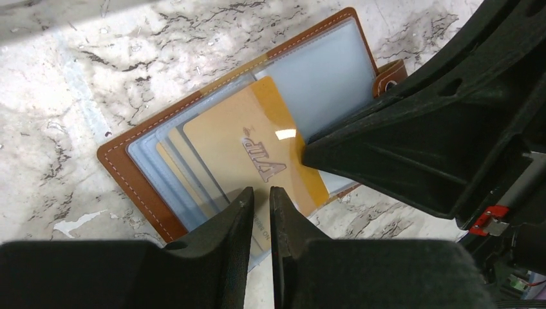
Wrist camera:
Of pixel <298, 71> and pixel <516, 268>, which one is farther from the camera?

pixel <516, 268>

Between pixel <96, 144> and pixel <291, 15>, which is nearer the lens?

pixel <96, 144>

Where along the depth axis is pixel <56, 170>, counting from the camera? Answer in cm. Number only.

12.3

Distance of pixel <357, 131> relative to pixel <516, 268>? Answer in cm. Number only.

33.2

